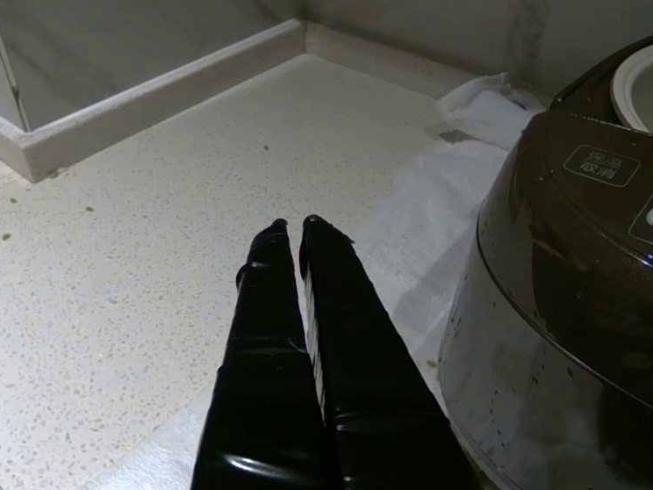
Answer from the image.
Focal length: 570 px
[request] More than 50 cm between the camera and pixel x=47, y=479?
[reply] no
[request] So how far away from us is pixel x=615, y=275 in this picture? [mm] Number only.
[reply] 192
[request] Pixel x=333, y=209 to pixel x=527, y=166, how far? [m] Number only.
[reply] 0.30
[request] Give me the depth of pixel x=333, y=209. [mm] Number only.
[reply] 522
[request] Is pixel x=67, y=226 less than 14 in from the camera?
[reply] no
